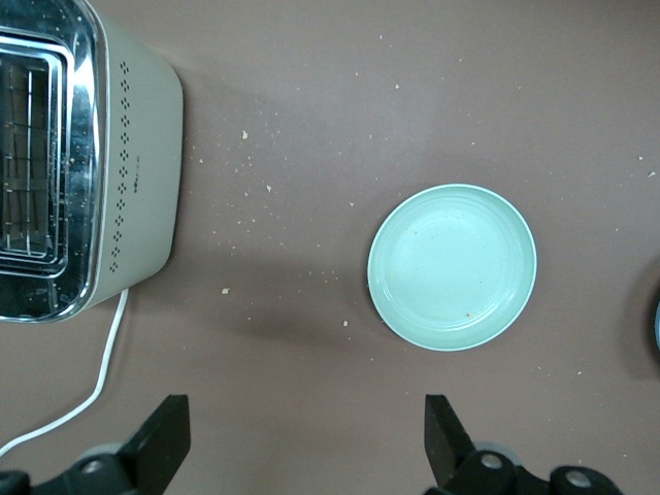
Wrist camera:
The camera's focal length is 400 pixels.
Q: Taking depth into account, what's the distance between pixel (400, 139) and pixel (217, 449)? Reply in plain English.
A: Straight line: 45.3 cm.
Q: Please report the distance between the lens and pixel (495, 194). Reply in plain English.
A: It's roughly 45.5 cm from the lens.
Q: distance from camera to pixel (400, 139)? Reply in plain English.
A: The depth is 46.0 cm.
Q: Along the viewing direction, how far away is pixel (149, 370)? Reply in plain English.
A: It's roughly 49.6 cm from the lens.
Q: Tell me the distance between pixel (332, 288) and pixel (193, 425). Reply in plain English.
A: Looks like 25.5 cm.
